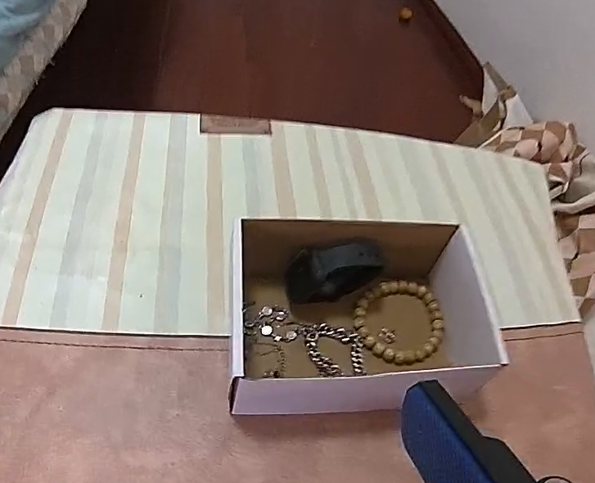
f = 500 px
Of the spot at column 384, row 453 and the spot at column 245, row 41, which sits deeper in the scene?
Answer: spot at column 245, row 41
When you look at this picture and think about how far things are from the camera, which would you say is nearer, the spot at column 217, row 405 or the spot at column 520, row 61?
Answer: spot at column 217, row 405
Which object has the greater depth, the spot at column 42, row 62 or the spot at column 303, row 304?
Answer: spot at column 42, row 62
Could you work out the distance between the spot at column 245, row 41 and the spot at column 42, row 62 (cm)?
Answer: 95.9
Estimate how far from the lens the spot at column 423, row 319 is. In cm, please.
Answer: 40.4
